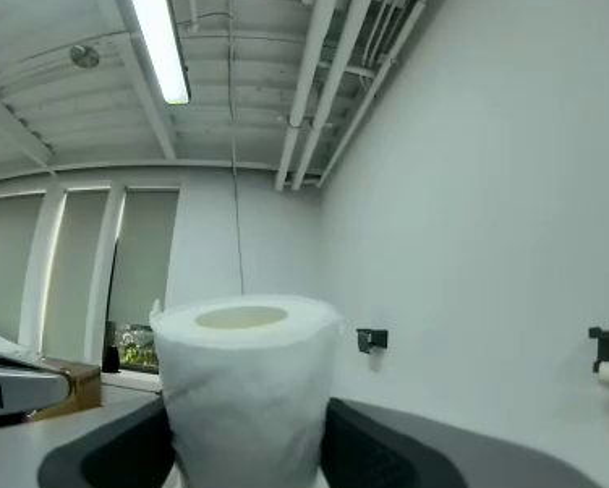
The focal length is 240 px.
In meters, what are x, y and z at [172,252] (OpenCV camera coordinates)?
(-1.333, 0.060, 2.248)

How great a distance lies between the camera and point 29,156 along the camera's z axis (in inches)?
63.20

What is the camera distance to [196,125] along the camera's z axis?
217.5 centimetres

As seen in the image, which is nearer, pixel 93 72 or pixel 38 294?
pixel 93 72

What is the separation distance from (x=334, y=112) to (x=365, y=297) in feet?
5.338

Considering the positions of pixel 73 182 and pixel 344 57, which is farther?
pixel 73 182

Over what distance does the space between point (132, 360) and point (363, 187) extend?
272.0cm

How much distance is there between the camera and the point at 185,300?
213.8 centimetres

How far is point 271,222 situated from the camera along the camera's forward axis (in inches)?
102.89

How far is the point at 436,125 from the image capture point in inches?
42.70

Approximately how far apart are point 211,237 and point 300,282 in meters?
1.034

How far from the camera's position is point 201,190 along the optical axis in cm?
253.6

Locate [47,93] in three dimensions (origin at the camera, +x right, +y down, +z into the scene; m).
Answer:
(-2.175, -1.511, 1.296)

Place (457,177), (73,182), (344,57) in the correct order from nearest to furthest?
1. (457,177)
2. (344,57)
3. (73,182)

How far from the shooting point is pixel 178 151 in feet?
7.830

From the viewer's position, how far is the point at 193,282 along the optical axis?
221.4 cm

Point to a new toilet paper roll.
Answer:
(243, 432)

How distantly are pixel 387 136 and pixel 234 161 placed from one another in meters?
1.564
